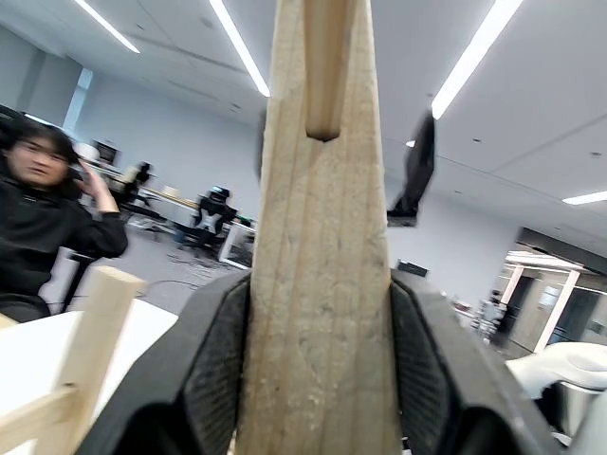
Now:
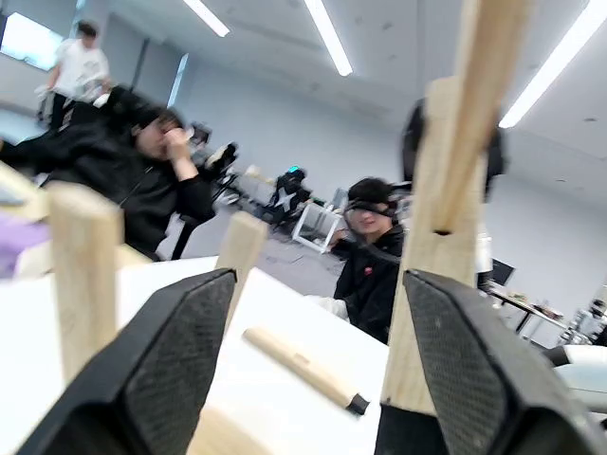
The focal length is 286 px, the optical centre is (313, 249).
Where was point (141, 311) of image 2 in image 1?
on the gripper
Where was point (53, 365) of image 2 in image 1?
out of view
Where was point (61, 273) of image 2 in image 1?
out of view
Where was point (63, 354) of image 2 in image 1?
out of view
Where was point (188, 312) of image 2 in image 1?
on the gripper
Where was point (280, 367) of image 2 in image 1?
hidden
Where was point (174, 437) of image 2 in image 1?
on the gripper
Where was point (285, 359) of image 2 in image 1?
hidden
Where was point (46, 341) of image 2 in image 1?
out of view
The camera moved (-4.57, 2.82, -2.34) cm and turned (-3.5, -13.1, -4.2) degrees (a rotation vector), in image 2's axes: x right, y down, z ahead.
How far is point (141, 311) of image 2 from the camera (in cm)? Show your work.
Match in image 1: it moves with the camera, so can't triangulate
Depth by eye ≈ 6.5 cm
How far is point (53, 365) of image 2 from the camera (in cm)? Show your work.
Match in image 1: out of view, so can't triangulate
Depth by eye ≈ 32.2 cm
